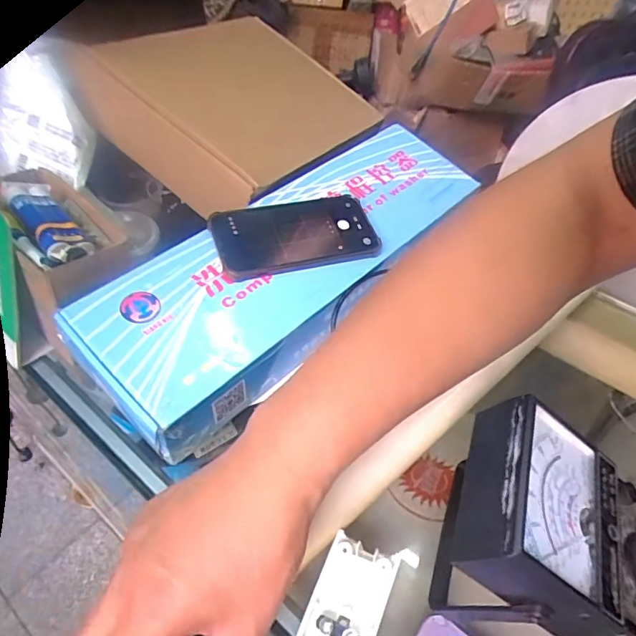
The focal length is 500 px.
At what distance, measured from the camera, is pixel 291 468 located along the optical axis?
10.16 inches

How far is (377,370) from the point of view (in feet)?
0.890

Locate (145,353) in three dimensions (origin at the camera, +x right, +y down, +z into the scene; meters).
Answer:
(-0.144, 0.030, 0.414)

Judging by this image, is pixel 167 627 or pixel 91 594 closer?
pixel 167 627

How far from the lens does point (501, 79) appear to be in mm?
1141

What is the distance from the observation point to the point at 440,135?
50.00 inches

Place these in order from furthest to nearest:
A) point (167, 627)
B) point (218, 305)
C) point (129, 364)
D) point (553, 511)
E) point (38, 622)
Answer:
point (38, 622)
point (218, 305)
point (129, 364)
point (553, 511)
point (167, 627)

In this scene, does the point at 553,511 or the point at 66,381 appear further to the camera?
the point at 66,381

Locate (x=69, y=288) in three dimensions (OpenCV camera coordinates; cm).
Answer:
(-21.8, -2.5, 43.4)

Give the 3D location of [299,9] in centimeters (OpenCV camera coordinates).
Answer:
(-4.6, -77.6, 124.7)

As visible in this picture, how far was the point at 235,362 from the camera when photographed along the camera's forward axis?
41.9 cm

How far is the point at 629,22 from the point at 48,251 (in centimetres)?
128.1

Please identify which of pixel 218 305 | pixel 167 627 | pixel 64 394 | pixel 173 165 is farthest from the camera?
pixel 173 165

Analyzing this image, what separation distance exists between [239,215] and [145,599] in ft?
1.180

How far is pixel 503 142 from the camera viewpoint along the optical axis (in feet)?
4.368

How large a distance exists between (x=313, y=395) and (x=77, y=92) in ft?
1.693

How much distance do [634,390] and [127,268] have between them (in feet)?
1.835

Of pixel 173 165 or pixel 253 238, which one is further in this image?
pixel 173 165

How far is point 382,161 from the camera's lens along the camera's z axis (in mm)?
634

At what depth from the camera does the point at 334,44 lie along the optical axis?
1288 millimetres

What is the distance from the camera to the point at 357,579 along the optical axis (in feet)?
1.122

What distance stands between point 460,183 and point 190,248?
347 millimetres

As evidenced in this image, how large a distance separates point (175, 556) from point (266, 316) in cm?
24.6
